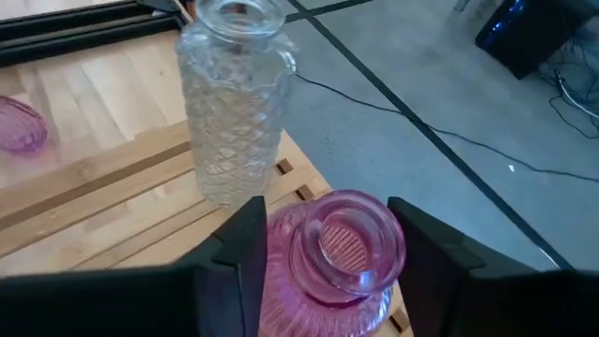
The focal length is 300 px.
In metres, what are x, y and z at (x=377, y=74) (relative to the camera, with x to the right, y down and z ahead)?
(0.505, -0.594, 1.943)

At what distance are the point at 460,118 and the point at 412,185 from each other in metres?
0.674

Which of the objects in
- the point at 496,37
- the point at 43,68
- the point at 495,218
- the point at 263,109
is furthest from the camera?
the point at 496,37

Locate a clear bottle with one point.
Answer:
(235, 104)

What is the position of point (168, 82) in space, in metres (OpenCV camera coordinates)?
(-0.207, -0.134, 0.480)

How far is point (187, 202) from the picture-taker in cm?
21.5

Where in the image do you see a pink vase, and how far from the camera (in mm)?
(328, 257), 83 mm

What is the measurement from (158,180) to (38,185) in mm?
74

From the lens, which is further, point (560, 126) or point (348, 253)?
point (560, 126)

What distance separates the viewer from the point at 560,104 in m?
2.170

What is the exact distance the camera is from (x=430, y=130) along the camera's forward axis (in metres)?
1.779

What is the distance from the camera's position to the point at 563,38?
6.560ft

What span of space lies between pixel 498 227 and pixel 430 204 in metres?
0.376

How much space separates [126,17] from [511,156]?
2.036m

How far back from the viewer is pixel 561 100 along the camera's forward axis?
2200 mm

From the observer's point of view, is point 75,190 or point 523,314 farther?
point 75,190

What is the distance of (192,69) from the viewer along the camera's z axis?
13.3 centimetres

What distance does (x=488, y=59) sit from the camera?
229.1cm

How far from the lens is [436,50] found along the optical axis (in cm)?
222.3
